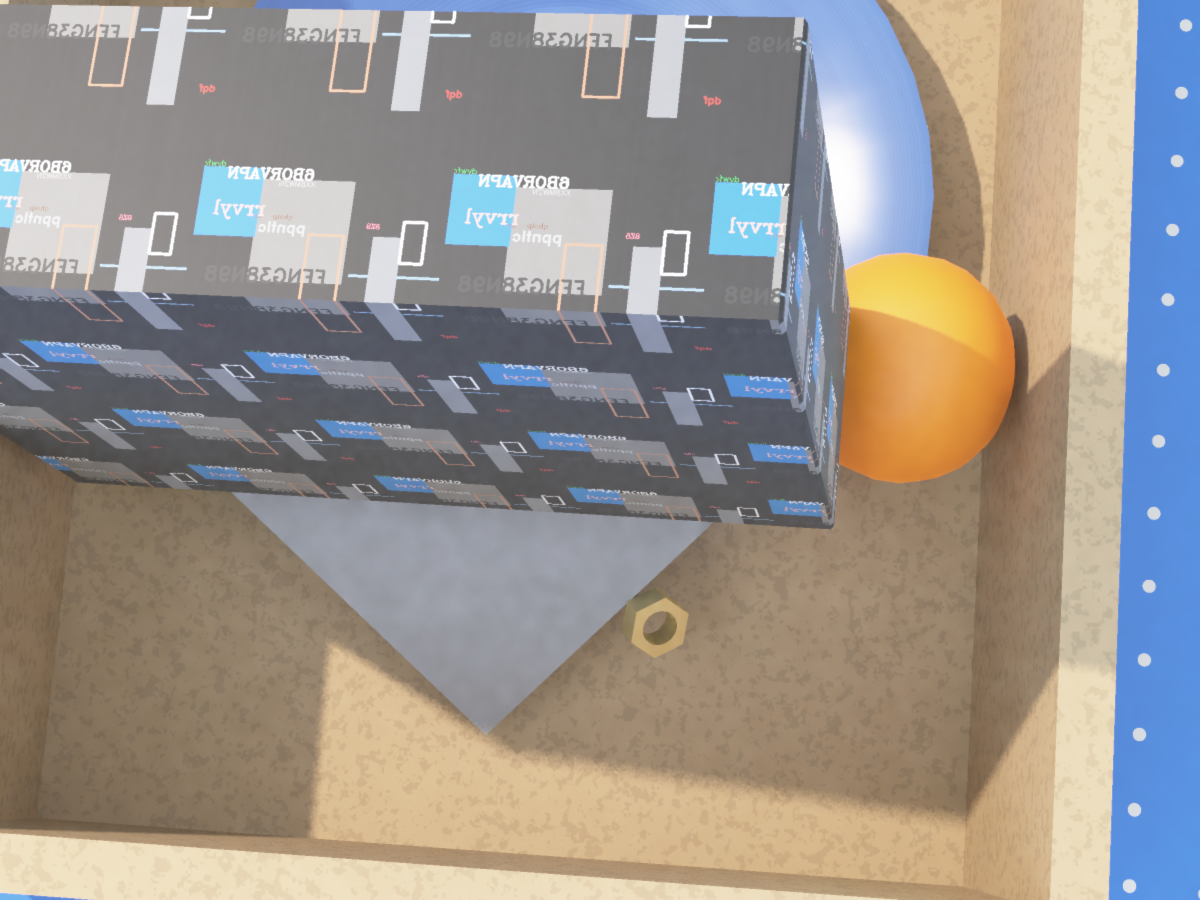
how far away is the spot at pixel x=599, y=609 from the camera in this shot 0.592 meters
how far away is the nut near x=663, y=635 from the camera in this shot 0.593 meters
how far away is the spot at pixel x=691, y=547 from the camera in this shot 0.621 meters
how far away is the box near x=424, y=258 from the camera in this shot 0.396 meters
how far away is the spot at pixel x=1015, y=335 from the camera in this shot 0.585 meters
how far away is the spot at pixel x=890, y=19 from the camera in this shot 0.648 meters
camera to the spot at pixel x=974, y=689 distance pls 0.609 meters
